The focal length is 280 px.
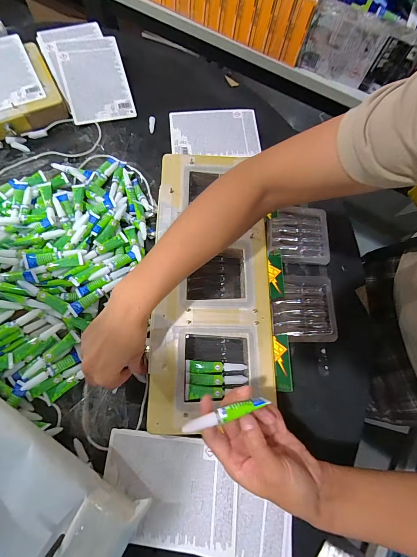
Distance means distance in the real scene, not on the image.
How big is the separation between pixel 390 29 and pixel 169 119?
443mm

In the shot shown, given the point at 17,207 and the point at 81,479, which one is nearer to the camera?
the point at 81,479

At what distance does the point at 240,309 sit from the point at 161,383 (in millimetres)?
148

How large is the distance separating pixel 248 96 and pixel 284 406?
24.03 inches

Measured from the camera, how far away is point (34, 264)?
0.41m

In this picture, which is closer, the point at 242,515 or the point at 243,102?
the point at 242,515

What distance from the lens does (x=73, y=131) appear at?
1.743ft

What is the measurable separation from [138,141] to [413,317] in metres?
0.56

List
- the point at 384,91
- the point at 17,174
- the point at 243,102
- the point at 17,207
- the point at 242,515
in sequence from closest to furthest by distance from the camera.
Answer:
the point at 384,91 < the point at 242,515 < the point at 17,207 < the point at 17,174 < the point at 243,102

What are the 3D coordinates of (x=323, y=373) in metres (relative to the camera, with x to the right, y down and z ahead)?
(0.171, 0.141, 0.423)

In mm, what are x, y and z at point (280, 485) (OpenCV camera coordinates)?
(64, 183, 251)

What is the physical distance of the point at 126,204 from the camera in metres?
0.47

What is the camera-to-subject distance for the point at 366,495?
0.912 ft

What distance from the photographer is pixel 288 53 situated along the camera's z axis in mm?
611

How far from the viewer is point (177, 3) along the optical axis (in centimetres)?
64.9

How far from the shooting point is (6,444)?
11.86 inches

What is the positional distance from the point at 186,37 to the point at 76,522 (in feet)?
3.01

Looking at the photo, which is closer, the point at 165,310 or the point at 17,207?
the point at 165,310

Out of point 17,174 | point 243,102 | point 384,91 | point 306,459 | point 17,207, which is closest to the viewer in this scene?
point 384,91

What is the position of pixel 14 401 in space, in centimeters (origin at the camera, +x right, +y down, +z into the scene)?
(-25.2, 15.9, 36.8)

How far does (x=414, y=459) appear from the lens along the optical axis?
1.855 feet

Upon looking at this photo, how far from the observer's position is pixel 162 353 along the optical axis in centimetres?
38.2

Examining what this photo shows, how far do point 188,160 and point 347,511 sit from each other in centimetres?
50.0
